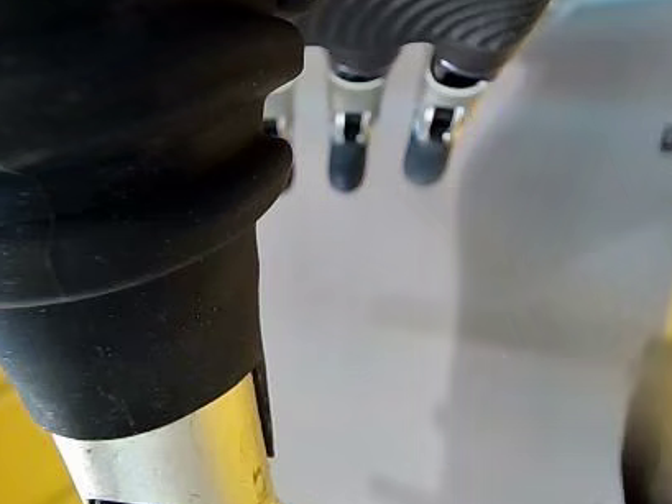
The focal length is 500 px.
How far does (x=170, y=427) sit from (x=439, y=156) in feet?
0.42

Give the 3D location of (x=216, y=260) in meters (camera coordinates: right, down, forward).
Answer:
(-0.018, 0.001, 0.072)

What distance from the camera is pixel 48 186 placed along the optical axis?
0.06m

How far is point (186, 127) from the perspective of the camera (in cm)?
5.9

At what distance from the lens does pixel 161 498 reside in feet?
0.28

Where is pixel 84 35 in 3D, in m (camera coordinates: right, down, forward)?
(-0.027, -0.024, 0.050)

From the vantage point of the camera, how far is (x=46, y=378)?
7.3cm

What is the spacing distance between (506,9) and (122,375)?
0.298 ft

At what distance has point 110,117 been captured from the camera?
5.2 cm

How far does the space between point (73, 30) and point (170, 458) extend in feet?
0.23

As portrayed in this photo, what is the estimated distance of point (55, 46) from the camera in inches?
1.93

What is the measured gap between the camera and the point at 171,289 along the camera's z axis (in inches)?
2.78

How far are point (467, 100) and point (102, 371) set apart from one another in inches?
4.79

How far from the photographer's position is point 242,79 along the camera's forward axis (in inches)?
2.41

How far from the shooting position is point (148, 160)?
0.195ft

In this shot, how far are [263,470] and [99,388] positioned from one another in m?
0.04

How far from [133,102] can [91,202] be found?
0.02m

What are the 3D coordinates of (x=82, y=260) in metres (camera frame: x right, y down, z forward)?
(-0.032, 0.001, 0.060)
